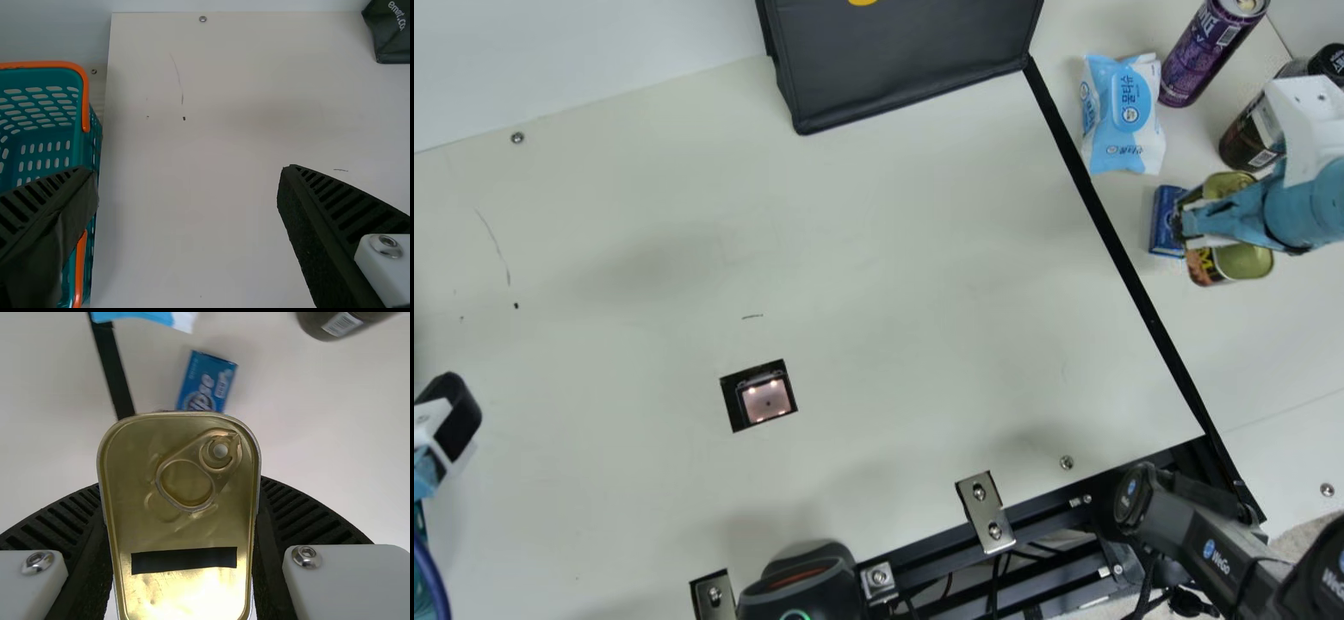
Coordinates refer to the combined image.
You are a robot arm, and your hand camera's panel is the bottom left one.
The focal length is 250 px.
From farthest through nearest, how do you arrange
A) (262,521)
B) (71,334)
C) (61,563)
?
(71,334) → (262,521) → (61,563)

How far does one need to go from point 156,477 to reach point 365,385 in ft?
0.744

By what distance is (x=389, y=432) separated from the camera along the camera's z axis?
232 millimetres

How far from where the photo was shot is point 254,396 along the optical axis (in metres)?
0.226

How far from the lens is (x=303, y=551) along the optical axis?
6.5 centimetres

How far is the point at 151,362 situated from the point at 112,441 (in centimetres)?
16.4

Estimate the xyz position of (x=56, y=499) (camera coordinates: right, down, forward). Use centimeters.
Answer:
(-14.3, 3.2, 23.8)

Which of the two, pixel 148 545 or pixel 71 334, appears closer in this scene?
pixel 148 545

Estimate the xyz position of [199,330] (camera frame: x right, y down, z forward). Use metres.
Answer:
(-0.005, -0.117, 0.217)

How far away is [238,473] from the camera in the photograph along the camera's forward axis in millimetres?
86

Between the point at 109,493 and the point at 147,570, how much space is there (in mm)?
31

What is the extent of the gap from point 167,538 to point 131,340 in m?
0.194

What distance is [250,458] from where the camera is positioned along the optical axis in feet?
0.280

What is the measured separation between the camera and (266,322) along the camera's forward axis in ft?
0.710

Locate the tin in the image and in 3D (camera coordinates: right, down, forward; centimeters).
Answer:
(186, 531), at (-0.7, 2.3, 8.9)

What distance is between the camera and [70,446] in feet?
0.758

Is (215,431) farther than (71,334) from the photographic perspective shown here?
No

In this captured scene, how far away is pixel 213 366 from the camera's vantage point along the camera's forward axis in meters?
0.202
